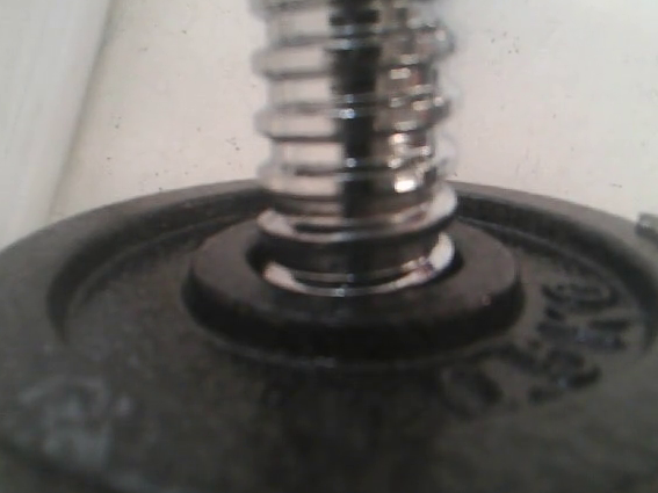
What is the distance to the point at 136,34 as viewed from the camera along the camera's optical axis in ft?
0.507

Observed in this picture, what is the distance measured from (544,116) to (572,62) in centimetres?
1.7

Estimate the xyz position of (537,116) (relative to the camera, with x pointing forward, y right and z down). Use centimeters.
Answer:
(16.7, 6.2, -3.8)

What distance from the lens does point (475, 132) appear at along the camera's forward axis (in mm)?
167

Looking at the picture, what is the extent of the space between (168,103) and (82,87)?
2.2cm

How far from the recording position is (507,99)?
166 millimetres

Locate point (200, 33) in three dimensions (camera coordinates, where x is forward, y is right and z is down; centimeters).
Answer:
(15.5, -3.5, -5.8)

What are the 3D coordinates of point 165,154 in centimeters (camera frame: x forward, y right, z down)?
(16.0, -4.5, -2.6)

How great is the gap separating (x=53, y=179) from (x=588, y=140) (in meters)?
0.153

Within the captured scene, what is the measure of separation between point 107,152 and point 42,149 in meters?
0.016

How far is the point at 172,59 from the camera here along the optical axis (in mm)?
157

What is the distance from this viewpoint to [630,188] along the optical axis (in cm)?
16.9

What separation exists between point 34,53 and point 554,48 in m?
0.144

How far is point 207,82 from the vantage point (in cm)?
15.8

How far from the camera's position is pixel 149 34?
15.5cm

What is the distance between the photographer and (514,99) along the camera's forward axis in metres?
0.166

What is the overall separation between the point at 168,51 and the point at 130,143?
0.090 feet

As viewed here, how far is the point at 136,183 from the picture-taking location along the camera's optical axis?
0.160m
